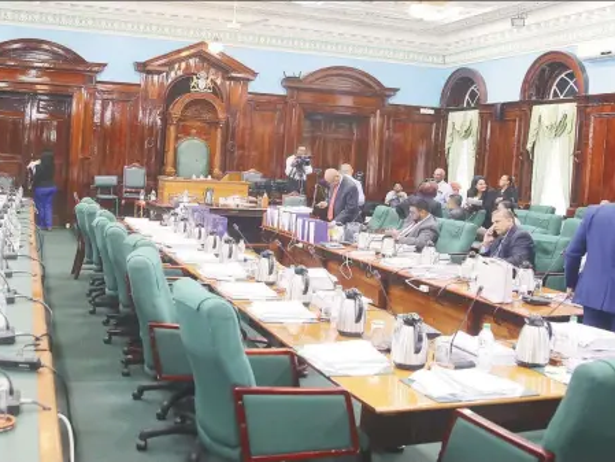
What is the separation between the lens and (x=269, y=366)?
2.87 m

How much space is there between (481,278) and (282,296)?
107cm

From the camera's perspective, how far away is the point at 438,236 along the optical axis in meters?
6.82

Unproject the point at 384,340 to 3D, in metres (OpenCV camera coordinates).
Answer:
(0.29, 0.41, 3.01)

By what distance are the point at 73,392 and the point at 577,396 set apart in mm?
2903

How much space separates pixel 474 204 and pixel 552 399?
8607 millimetres

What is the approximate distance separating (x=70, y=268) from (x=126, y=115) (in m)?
4.76

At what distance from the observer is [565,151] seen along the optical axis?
36.8ft

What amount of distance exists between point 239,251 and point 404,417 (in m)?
2.97

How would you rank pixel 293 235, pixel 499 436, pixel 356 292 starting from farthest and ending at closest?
pixel 293 235 → pixel 356 292 → pixel 499 436

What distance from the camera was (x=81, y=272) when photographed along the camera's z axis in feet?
26.4

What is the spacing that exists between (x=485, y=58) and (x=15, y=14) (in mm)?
7370

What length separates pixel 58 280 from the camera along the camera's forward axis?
7.57 meters

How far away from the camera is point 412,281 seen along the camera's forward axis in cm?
495

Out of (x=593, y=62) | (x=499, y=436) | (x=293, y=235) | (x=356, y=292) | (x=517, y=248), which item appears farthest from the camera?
(x=593, y=62)

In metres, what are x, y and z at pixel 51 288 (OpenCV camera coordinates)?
(-2.31, 0.52, 7.12)

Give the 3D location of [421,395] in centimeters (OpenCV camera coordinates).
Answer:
(35, 51, 246)

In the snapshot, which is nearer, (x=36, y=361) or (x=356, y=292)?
(x=36, y=361)

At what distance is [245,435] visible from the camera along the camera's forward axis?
94.5 inches

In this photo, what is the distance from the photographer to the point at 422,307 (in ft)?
16.0

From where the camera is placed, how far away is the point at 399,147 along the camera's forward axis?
559 inches

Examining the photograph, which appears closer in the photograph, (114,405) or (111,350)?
(114,405)

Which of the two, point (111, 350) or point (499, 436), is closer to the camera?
point (499, 436)
